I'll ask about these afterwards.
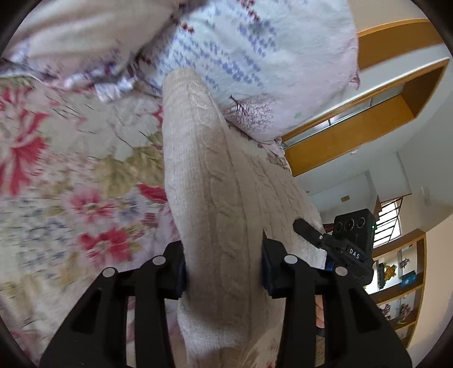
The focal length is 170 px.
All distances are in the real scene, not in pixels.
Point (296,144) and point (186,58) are 166cm apart.
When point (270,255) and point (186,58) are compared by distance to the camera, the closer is point (270,255).
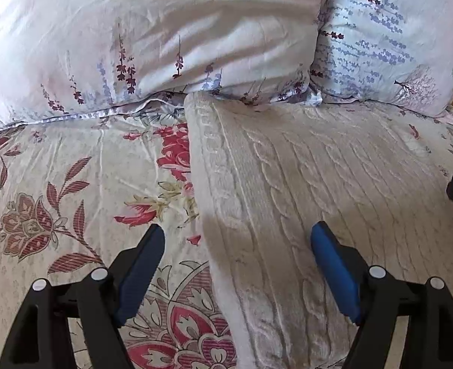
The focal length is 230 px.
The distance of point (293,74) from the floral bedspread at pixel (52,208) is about 30cm.
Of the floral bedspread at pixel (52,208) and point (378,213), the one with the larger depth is the floral bedspread at pixel (52,208).
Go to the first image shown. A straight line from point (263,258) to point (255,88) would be 26cm long.
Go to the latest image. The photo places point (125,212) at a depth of 18cm.
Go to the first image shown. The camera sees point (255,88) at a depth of 25cm.
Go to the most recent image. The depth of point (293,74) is 25cm.
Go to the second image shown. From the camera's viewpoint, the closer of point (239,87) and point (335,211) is point (335,211).
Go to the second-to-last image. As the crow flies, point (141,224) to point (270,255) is 11cm.
